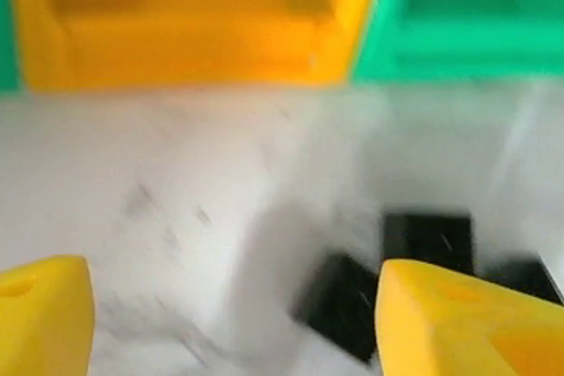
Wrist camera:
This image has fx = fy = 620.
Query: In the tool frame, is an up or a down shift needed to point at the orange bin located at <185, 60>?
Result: Go down.
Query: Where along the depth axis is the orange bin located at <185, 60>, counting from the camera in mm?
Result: It's 223 millimeters away.
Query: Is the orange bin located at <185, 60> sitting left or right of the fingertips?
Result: Should be left.
